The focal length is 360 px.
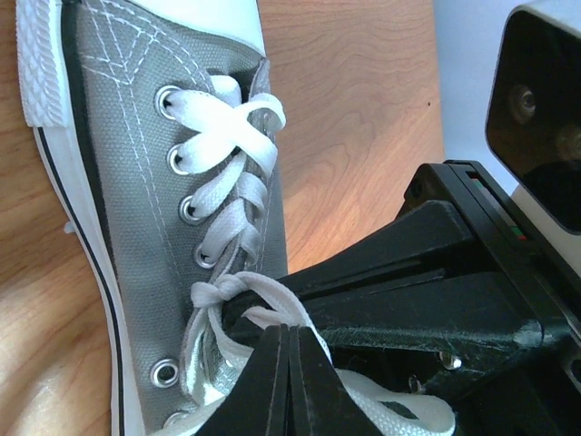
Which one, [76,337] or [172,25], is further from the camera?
[76,337]

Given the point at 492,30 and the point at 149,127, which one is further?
the point at 492,30

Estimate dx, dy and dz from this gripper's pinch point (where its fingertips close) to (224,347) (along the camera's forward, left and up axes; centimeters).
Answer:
(0.4, 1.8, -0.1)

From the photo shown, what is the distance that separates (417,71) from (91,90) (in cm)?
43.9

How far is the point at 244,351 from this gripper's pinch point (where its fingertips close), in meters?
0.01

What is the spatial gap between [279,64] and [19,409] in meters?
0.20

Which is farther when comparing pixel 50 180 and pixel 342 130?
pixel 342 130

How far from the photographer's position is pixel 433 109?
516mm

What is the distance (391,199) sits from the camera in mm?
378

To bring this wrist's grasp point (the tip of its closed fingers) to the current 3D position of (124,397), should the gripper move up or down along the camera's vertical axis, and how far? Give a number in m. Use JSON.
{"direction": "down", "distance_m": 0.026}

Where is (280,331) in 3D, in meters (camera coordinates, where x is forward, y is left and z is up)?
(0.088, 0.002, -0.028)

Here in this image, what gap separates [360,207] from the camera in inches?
12.29

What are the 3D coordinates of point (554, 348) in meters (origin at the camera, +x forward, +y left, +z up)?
(0.088, -0.067, -0.032)

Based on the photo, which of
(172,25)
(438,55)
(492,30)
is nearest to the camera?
(172,25)

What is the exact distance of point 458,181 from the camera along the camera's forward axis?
0.12 m

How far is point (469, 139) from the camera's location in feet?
2.02

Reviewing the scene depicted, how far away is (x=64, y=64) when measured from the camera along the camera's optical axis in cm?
9.0

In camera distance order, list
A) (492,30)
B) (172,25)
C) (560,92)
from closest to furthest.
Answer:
(560,92), (172,25), (492,30)

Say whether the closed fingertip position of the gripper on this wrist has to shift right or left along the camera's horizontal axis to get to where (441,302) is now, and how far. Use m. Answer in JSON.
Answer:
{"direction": "right", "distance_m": 0.039}

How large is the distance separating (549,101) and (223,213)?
0.08 m

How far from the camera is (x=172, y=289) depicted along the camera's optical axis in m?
0.10

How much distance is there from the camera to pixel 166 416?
0.10m

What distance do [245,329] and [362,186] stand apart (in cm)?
23.8

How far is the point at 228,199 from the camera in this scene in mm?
106

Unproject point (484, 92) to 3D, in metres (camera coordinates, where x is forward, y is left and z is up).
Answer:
(0.571, -0.320, 0.207)

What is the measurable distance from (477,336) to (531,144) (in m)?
0.05

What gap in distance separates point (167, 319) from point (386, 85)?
0.33m
